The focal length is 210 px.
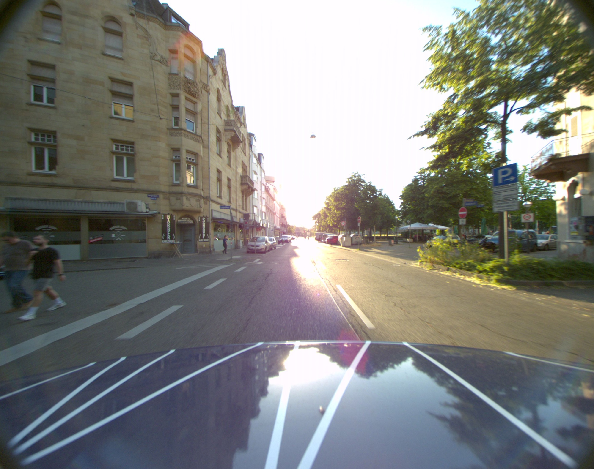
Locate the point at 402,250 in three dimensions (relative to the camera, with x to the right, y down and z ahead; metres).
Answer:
(9.97, 1.33, 19.89)

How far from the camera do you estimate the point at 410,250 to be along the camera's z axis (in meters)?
19.6

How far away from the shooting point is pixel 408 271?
29.8ft

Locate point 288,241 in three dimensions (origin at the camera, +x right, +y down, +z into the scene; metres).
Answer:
(-2.31, 1.11, 49.75)

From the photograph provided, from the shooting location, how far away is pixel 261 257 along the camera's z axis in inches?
630

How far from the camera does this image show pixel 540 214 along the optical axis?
33991 mm

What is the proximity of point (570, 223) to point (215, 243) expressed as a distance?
852 inches

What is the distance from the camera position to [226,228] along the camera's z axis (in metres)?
21.0

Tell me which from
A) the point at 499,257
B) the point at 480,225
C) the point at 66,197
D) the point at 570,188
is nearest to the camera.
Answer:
the point at 499,257

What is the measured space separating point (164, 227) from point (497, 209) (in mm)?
17170

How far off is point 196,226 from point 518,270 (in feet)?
58.3

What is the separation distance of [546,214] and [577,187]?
4116cm

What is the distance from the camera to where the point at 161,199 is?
14.1 meters

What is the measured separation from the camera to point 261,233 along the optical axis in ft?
131

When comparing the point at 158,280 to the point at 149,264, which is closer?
the point at 158,280

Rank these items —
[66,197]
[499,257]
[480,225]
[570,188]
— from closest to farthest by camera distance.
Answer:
1. [499,257]
2. [570,188]
3. [66,197]
4. [480,225]

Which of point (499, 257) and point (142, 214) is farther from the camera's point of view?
point (142, 214)

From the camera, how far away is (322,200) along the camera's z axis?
78.4 meters

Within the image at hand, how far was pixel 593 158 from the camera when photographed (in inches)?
343

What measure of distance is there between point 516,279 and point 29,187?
22.2 meters

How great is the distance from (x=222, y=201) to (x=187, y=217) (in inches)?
189

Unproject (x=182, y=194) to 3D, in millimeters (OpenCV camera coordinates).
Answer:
(-8010, -2903, 14465)
